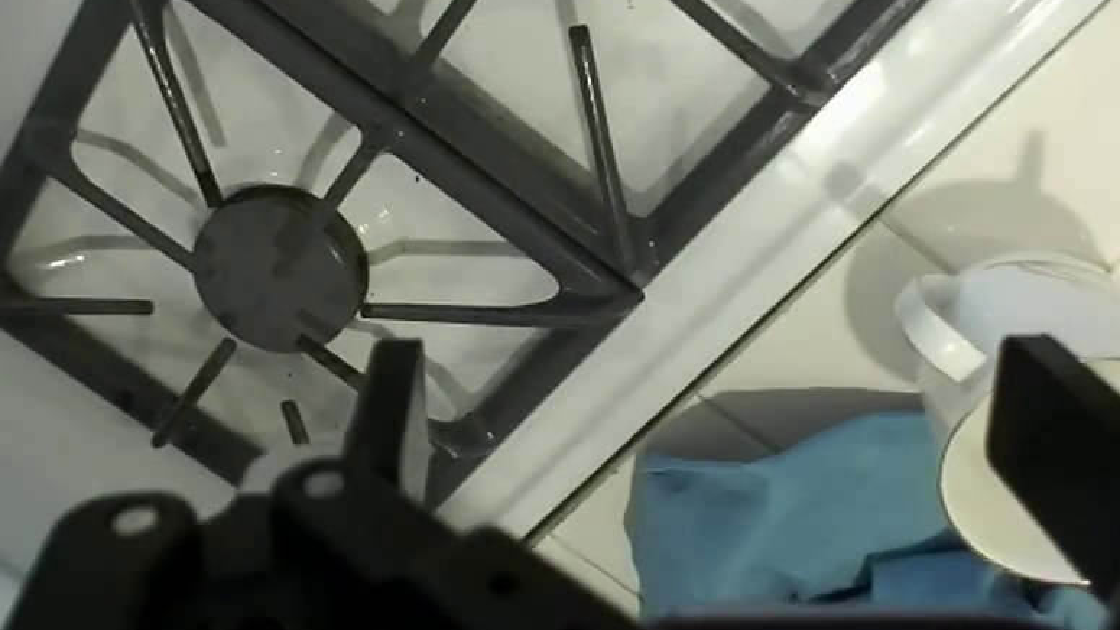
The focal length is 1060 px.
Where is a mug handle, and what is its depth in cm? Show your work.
Pixel: (942, 346)
Endpoints: (914, 279), (960, 382)
Size in pixels = sqrt((960 - 914)^2 + (382 - 279)^2) = 113 px
Physical size: about 3.6 cm
Distance = focal length * physical size / size in pixels = 1060 * 3.6 / 113 = 33.8 cm
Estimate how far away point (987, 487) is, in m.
0.351
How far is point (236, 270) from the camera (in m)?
0.468
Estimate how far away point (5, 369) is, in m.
0.536
